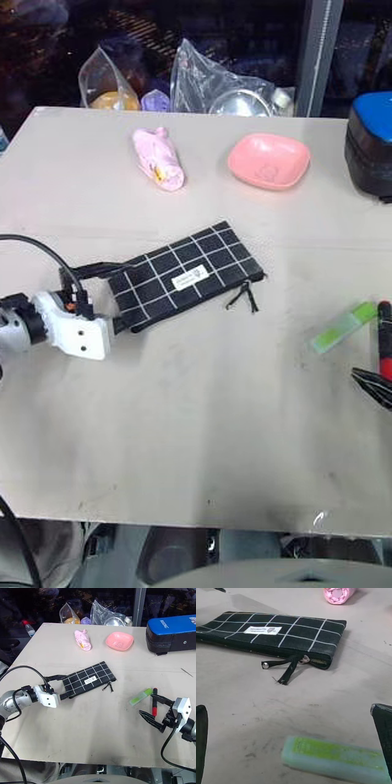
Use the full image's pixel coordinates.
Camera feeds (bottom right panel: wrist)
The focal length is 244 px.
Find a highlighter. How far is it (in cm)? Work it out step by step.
Position in the image: (339, 761)
Edge pixels: (336, 778), (344, 744)
Apparent size = sqrt((344 - 336)^2 + (778 - 744)^2) = 35 px
Real size ≈ 2.6 cm
Distance from the camera = focal length * real size / apparent size = 244 * 2.6 / 35 = 18.1 cm
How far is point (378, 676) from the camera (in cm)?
27.4
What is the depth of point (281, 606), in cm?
48.9
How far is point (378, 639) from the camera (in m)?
0.350
